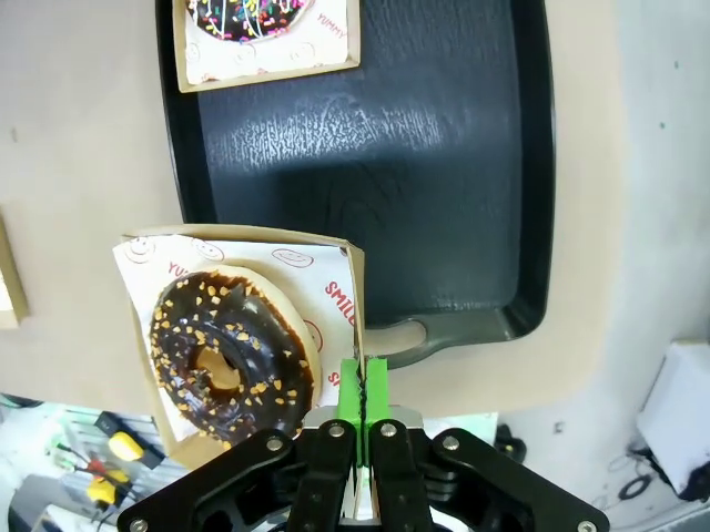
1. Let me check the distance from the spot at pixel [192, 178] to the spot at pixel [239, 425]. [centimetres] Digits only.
21.3
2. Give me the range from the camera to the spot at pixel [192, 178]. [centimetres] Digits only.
29.7
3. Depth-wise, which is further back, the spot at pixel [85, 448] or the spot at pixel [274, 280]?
spot at pixel [85, 448]
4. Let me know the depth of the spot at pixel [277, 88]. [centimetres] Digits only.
27.9
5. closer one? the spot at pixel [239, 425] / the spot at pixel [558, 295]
spot at pixel [239, 425]
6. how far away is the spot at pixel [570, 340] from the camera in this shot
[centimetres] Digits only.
35.9
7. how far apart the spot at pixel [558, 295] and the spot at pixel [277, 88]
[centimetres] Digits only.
29.9
